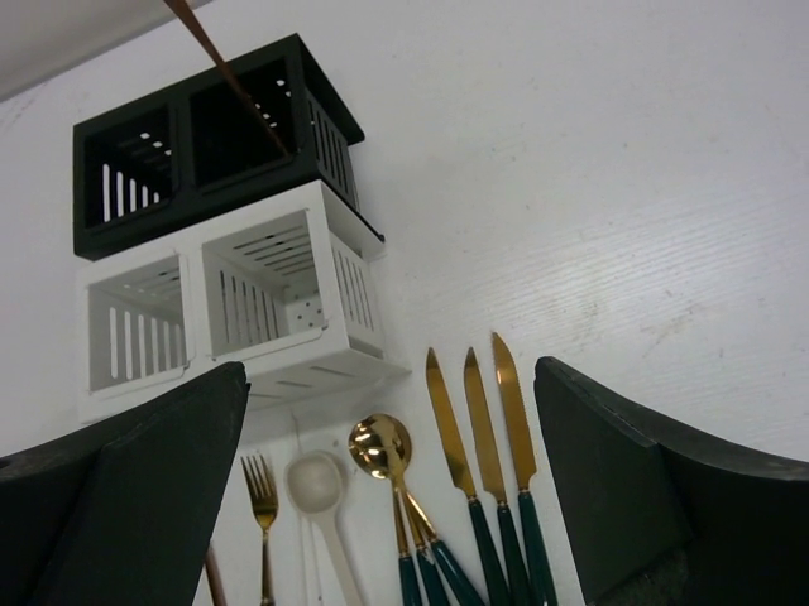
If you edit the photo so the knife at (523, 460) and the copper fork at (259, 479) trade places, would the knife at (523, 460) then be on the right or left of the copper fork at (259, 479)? left
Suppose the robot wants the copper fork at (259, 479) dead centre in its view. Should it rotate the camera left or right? left
